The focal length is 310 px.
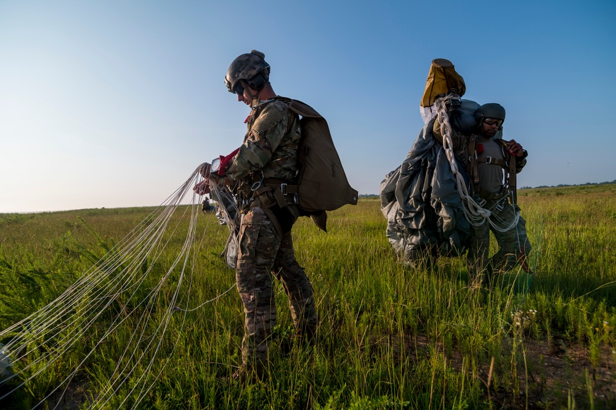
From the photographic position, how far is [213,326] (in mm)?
2896

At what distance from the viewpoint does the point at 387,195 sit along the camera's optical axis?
4641 mm

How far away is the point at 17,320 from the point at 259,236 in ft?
8.66

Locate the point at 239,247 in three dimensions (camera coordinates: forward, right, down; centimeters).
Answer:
(240, -52, 32)

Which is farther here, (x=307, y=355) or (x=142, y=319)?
(x=142, y=319)

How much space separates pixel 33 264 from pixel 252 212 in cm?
327

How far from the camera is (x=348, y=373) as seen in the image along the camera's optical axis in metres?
2.17

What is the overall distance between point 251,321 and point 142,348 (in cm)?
118

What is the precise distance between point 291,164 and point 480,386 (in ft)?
6.83

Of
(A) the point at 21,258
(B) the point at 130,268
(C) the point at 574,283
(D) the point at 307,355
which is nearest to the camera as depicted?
(D) the point at 307,355

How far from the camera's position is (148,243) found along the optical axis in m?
2.66

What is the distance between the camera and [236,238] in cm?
260

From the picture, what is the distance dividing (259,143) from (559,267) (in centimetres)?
447

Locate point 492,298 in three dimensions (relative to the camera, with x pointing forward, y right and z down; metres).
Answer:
(3.60, 2.11, 1.06)

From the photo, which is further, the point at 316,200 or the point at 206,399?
the point at 316,200

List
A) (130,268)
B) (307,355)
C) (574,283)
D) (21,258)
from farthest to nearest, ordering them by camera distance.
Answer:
(21,258), (574,283), (130,268), (307,355)

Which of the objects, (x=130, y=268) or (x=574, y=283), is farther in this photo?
(x=574, y=283)

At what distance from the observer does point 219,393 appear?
2.16 m

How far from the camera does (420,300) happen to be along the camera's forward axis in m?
3.33

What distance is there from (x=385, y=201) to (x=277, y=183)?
2.64 meters

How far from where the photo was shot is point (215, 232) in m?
8.55

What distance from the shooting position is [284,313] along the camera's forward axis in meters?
3.15

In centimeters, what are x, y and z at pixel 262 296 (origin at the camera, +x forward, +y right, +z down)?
(235, -34, 68)
